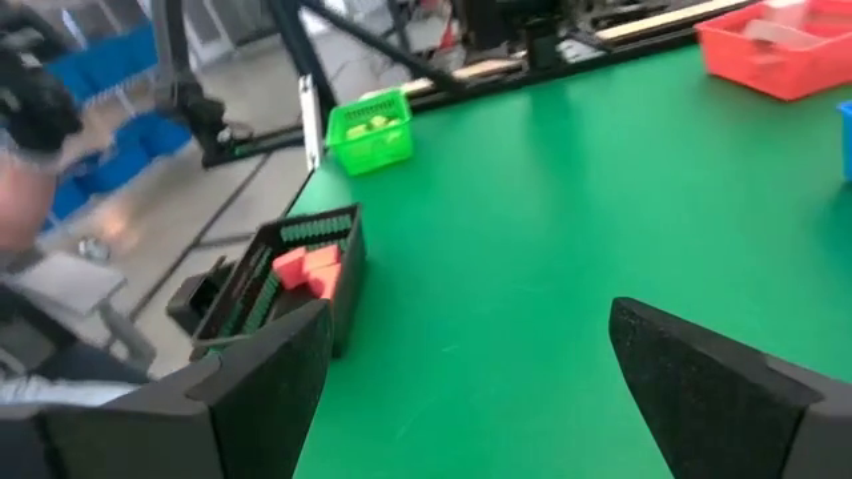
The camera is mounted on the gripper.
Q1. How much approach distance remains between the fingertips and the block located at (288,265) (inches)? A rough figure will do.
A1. Around 10 in.

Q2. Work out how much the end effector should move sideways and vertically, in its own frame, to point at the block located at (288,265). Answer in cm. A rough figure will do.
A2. Left: 13 cm and down: 10 cm.

